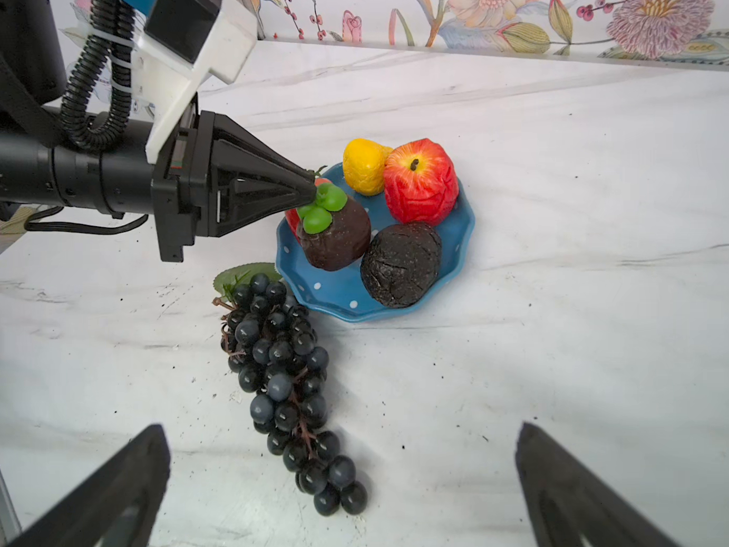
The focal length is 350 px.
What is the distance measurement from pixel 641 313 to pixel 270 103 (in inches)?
21.79

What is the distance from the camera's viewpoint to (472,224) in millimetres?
323

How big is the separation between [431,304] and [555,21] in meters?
0.412

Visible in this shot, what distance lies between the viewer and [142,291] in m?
0.407

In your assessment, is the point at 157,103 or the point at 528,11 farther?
the point at 528,11

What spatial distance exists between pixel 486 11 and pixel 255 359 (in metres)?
0.532

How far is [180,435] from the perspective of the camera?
0.306 meters

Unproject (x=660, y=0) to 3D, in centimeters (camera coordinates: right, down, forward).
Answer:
(32.9, -28.4, 40.0)

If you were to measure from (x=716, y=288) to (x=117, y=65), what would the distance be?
41.4 centimetres

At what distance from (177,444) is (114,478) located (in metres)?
0.269

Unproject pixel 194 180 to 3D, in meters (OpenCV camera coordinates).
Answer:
(-0.095, -0.049, 0.189)

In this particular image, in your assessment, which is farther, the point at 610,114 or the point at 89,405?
the point at 610,114

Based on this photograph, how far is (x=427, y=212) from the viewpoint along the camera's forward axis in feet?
1.022

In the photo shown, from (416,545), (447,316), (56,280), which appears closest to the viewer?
(416,545)

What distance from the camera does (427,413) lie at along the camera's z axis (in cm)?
27.5

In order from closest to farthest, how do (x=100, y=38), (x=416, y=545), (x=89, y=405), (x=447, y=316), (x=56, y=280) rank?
(x=100, y=38)
(x=416, y=545)
(x=447, y=316)
(x=89, y=405)
(x=56, y=280)

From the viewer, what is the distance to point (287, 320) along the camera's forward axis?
309 mm

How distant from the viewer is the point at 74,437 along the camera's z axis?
1.071ft

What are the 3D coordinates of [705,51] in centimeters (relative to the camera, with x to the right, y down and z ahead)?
(38.7, -23.6, 41.6)

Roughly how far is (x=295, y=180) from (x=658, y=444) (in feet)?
0.916

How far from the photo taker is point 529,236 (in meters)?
0.334

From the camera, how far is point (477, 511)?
0.239 metres

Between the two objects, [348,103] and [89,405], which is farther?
[348,103]
